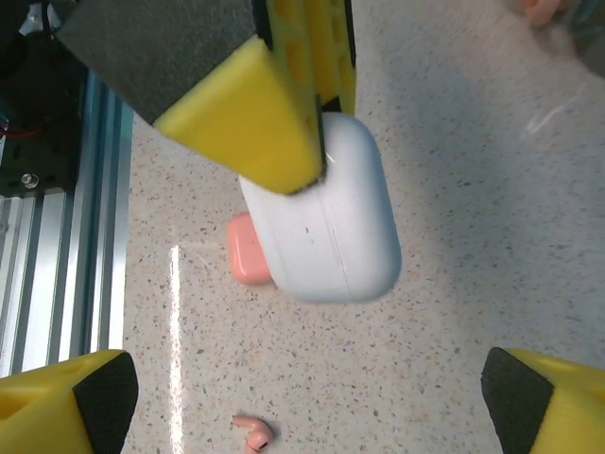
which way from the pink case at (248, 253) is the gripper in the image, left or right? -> right
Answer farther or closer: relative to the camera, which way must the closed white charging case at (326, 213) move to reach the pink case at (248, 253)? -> farther
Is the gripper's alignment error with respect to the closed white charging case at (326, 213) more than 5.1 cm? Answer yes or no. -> no
